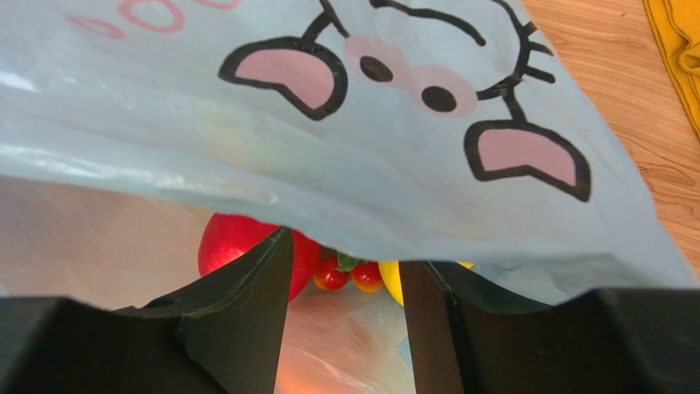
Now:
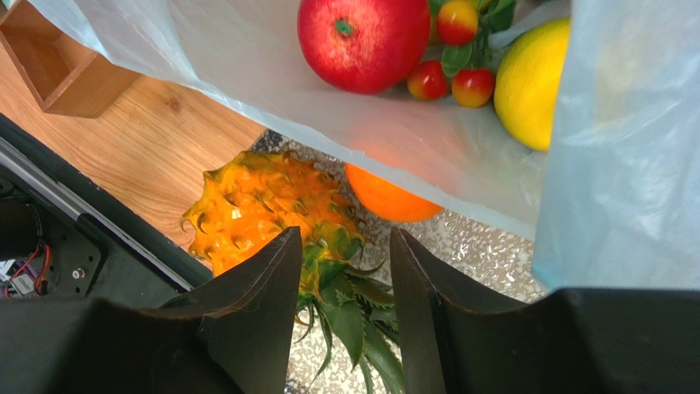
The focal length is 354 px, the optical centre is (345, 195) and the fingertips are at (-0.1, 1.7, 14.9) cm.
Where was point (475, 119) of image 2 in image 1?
[375, 306]
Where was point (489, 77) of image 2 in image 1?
[377, 274]
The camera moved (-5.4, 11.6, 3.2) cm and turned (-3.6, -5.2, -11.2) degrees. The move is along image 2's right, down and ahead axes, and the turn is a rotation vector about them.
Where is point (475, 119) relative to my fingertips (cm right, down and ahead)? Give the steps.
Match in image 1: (375, 306)
Lens distortion: small
Corrected for the turn = (375, 306) rotated by (3.6, 5.2, 11.2) degrees = (387, 290)
Shift in y = 290 - 119 = 171 px
Pixels from centre = 290 - 195 = 95 px
Depth = (focal length × move down - pixels from centre × move ahead) / shift = (354 × 11.6 - 95 × 3.2) / 171 = (4106.4 - 304) / 171 = 3802.4 / 171 = 22.2 cm
Right of the camera = (x - centre x) × depth / focal length = (475 - 345) × 22.2 / 354 = 8.2 cm
Down from the camera = (y - centre y) × depth / focal length = (119 - 195) × 22.2 / 354 = -4.8 cm
From the fingertips = (right, down, depth) - fingertips = (8.2, -4.8, 22.2) - (-0.1, 1.7, 14.9) = (8.3, -6.5, 7.3) cm
If I closed now, would that point be between the fingertips? no
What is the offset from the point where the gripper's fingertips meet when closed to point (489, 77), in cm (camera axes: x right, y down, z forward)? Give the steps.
Match in image 1: (377, 274)
Lens distortion: small
Corrected for the turn = (377, 274) rotated by (3.6, 5.2, 11.2) degrees = (395, 260)
Shift in y = 260 - 77 = 183 px
Pixels from centre = 260 - 195 = 65 px
Depth = (focal length × move down - pixels from centre × move ahead) / shift = (354 × 11.6 - 65 × 3.2) / 183 = (4106.4 - 208) / 183 = 3898.4 / 183 = 21.3 cm
Right of the camera ≈ 8.8 cm
Down from the camera ≈ -7.2 cm
From the fingertips = (right, down, depth) - fingertips = (8.8, -7.2, 21.3) - (-0.1, 1.7, 14.9) = (8.9, -8.9, 6.4) cm
If I closed now, would that point be between the fingertips? no
